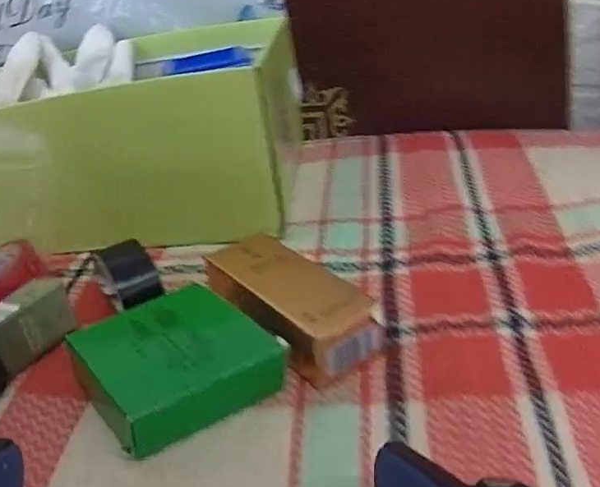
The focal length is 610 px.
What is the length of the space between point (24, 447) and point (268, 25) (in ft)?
1.03

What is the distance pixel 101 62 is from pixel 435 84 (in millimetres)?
235

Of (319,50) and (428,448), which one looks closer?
(428,448)

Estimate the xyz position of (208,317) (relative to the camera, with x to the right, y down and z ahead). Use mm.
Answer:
(-34, 27, 223)

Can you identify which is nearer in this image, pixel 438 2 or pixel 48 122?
pixel 48 122

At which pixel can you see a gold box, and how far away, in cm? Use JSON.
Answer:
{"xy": [293, 305], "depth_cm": 22.0}

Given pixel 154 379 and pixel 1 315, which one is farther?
pixel 1 315

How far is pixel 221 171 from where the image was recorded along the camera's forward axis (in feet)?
0.94

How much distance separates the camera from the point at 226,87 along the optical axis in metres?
0.27

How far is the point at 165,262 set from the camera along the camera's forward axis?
11.79 inches

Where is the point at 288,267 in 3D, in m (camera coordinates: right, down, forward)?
(-0.005, 0.009, 0.244)

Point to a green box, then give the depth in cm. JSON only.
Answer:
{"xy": [177, 362], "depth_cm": 20.0}

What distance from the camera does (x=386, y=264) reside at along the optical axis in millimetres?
281

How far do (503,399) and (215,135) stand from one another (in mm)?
169

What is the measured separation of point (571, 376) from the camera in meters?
0.20

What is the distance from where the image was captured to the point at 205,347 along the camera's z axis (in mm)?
207

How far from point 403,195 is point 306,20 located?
0.16 metres

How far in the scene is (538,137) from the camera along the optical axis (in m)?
0.39

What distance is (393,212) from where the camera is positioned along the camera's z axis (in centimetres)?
32.3
